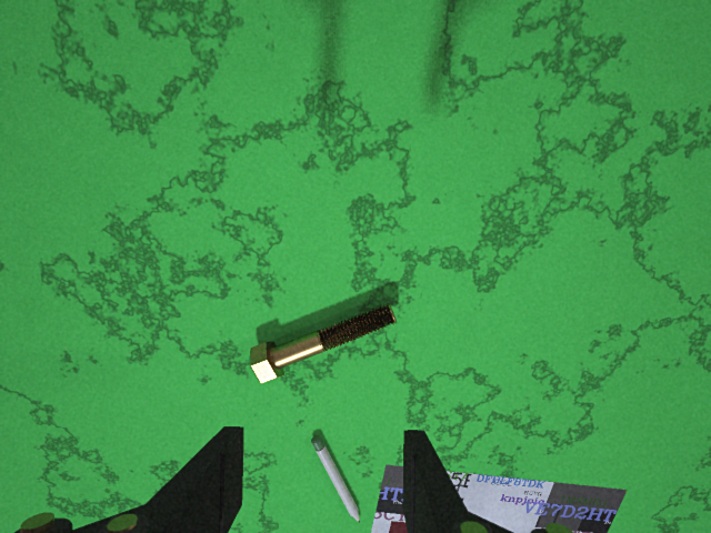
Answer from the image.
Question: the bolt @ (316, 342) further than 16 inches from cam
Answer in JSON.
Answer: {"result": false}

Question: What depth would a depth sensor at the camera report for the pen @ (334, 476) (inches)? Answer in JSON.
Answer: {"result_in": 11.7}

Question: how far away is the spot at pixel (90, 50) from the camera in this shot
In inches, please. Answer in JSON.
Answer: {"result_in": 8.3}

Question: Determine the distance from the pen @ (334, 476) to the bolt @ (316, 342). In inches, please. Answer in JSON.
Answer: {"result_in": 5.0}

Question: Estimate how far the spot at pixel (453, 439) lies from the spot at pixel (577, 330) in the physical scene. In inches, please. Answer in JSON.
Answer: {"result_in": 5.0}

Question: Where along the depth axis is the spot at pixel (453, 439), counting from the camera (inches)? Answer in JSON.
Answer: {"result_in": 11.7}

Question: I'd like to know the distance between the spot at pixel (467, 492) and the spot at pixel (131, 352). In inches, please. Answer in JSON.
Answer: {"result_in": 11.5}

